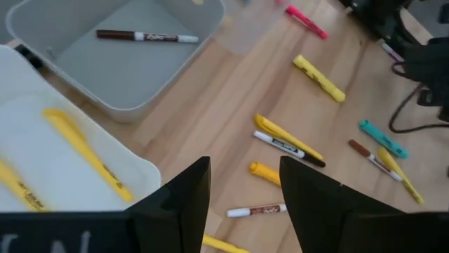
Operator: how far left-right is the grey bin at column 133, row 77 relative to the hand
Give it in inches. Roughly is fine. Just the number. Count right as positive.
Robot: -5
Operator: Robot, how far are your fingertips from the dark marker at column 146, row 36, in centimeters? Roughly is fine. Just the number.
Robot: 28
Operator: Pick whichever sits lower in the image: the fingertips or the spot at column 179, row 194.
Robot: the spot at column 179, row 194
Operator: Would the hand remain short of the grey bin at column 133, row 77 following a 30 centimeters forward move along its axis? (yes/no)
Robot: no
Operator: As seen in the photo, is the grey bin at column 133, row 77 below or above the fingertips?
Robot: above
